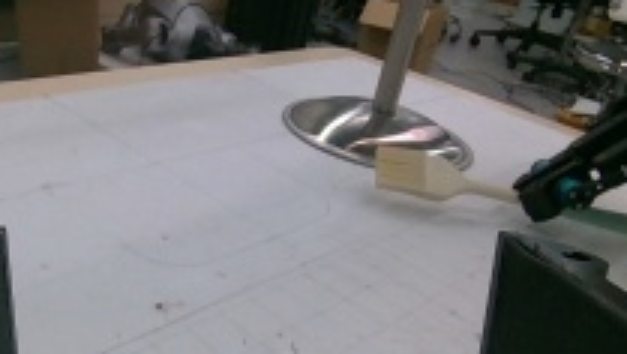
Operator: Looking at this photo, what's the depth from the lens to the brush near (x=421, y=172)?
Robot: It's about 42 centimetres away.
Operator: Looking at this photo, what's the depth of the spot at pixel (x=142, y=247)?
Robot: It's about 31 centimetres away.
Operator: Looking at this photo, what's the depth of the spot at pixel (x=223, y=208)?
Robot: It's about 37 centimetres away.
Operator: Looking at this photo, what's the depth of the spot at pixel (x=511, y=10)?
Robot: It's about 458 centimetres away.
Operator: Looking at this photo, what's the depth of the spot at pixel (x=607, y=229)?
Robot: It's about 45 centimetres away.
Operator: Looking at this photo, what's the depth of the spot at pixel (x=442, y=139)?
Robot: It's about 54 centimetres away.
